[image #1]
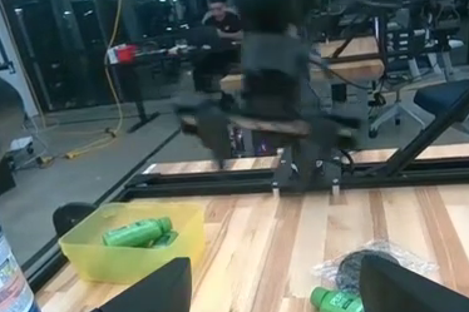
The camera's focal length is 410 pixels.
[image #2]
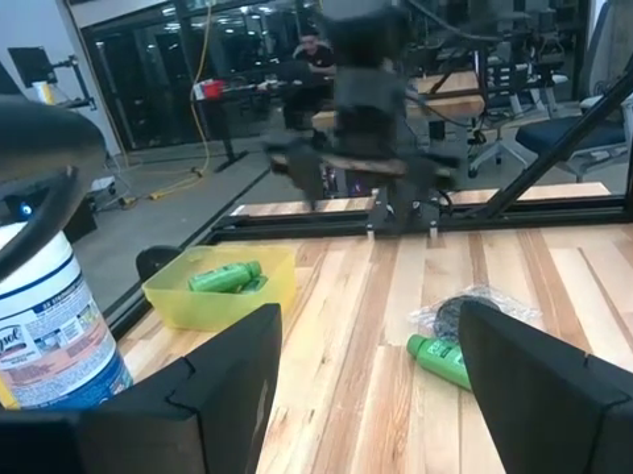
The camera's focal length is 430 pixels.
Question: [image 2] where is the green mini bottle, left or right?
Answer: right

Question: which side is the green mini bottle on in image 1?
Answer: right

